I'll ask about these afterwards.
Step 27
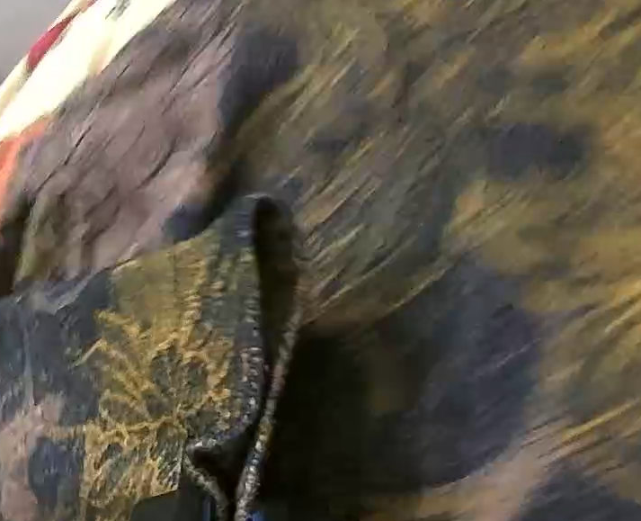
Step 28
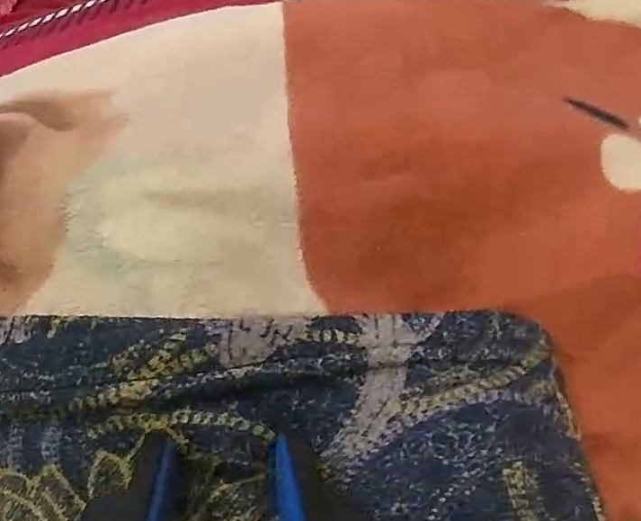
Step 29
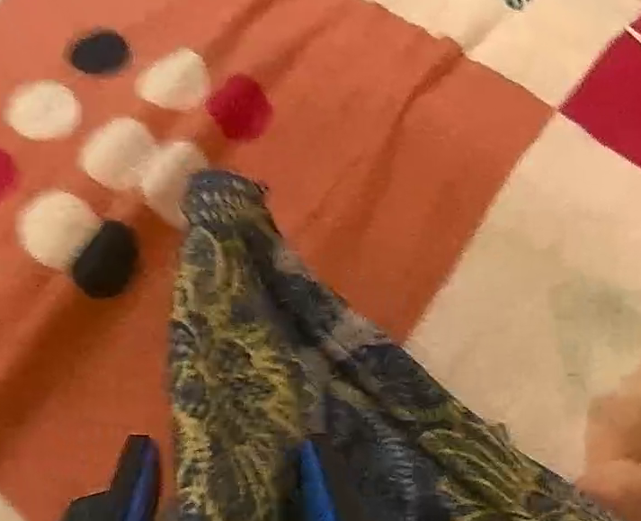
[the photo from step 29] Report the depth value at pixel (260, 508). roughly 9.8 centimetres
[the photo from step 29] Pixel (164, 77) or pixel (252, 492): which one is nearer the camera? pixel (252, 492)
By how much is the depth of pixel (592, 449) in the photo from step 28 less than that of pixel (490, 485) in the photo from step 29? 2.9 centimetres
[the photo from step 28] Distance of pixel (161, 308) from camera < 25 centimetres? yes
